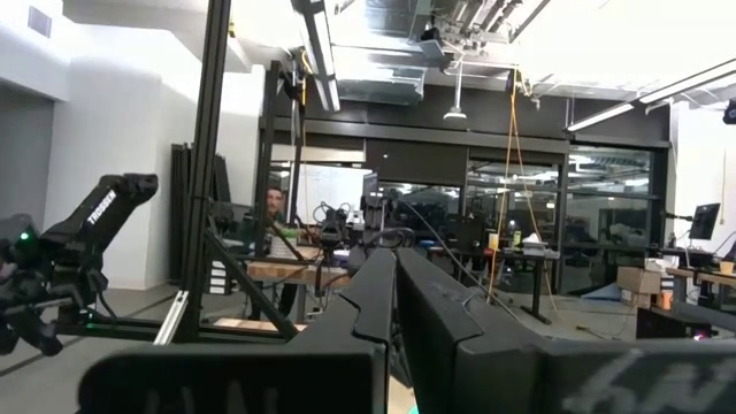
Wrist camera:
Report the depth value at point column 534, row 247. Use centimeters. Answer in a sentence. In this image, the depth of point column 534, row 247 is roughly 451.5 cm.
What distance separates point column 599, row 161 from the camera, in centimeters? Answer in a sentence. The depth of point column 599, row 161 is 499.5 cm.
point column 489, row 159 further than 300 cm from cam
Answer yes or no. yes
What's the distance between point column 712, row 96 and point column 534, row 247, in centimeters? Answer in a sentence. The 3D distance between point column 712, row 96 and point column 534, row 247 comes to 270.7 cm.
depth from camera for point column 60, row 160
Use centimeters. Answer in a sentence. Looking through the camera, point column 60, row 160 is about 380.8 cm away.
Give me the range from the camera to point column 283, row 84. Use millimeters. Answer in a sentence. Point column 283, row 84 appears at a camera distance of 2469 mm.
